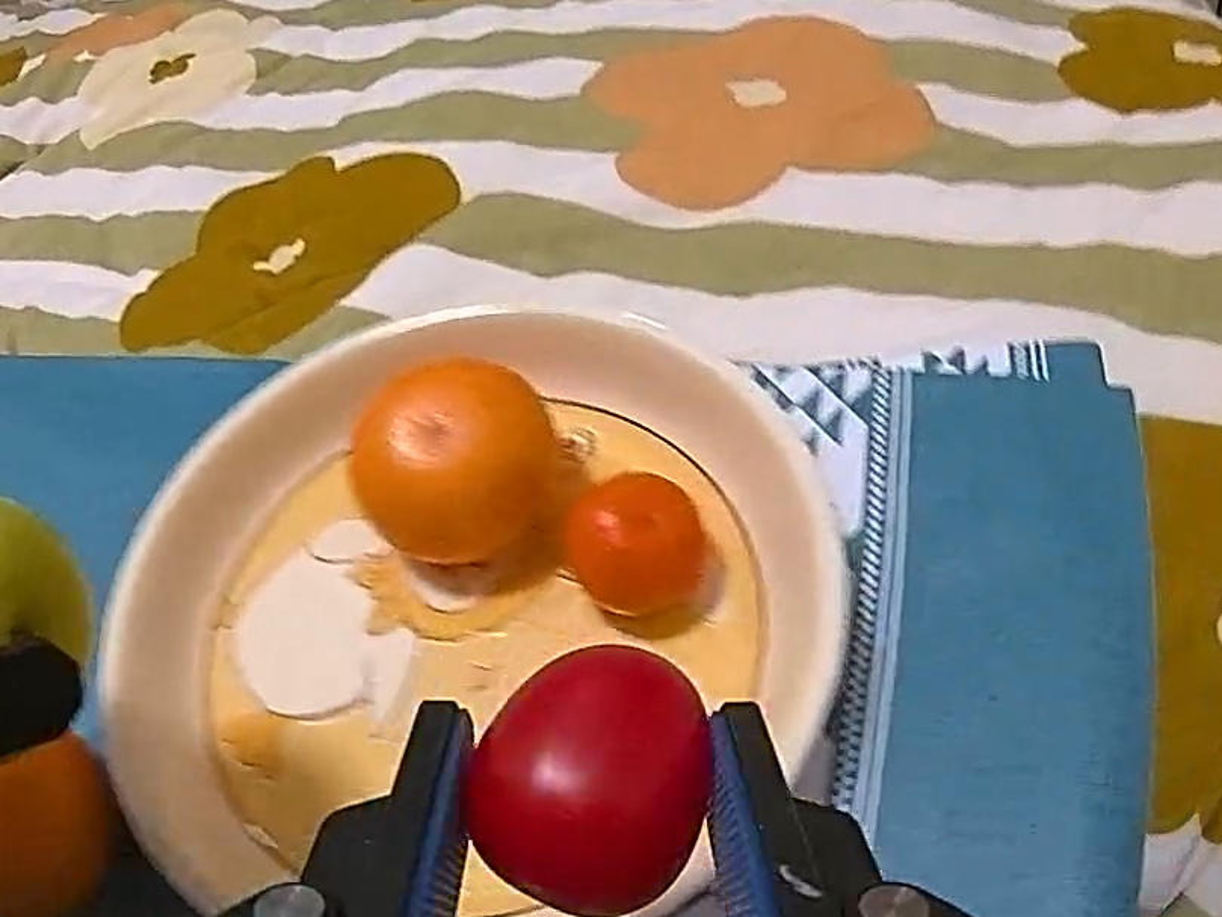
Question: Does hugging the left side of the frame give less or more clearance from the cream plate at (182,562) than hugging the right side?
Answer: less

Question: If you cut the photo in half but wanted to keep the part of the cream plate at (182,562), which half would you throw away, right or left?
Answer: right

